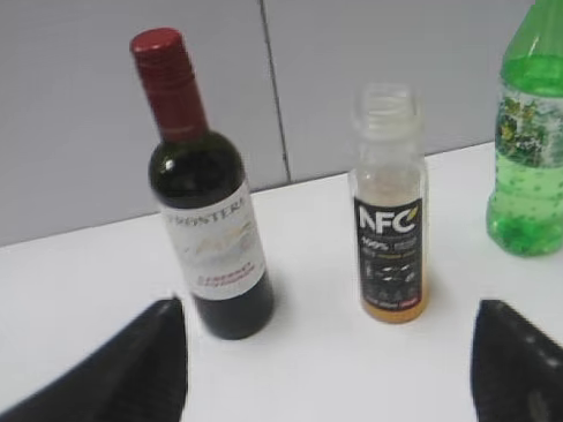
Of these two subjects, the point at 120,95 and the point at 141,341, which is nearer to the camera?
the point at 141,341

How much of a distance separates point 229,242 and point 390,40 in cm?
24.9

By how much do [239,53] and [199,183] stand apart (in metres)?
0.186

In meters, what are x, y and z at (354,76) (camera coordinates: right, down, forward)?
(0.068, -0.124, 0.517)

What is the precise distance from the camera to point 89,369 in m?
0.092

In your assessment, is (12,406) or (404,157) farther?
(12,406)

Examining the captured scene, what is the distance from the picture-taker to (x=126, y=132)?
1.749ft

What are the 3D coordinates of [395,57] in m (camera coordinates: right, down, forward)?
(0.104, -0.141, 0.510)

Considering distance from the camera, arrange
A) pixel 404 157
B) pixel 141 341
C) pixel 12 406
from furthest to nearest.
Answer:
pixel 12 406
pixel 404 157
pixel 141 341

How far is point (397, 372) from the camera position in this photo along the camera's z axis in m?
0.404

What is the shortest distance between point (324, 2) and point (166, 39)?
0.684ft

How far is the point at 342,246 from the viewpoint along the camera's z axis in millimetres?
512

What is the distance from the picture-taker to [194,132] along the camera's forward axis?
33.2 centimetres

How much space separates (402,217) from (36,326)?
1.113 ft

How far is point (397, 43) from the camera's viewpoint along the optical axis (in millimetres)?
500

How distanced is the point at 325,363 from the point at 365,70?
10.36 inches

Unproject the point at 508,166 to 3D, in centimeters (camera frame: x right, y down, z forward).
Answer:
(17.0, -3.3, 41.5)

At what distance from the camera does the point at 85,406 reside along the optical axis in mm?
81

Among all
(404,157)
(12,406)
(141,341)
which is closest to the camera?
(141,341)

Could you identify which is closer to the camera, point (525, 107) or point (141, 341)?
point (141, 341)

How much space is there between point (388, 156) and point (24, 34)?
31.0 cm

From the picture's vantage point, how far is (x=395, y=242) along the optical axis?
37.5cm

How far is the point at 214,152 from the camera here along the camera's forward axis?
34.2 centimetres
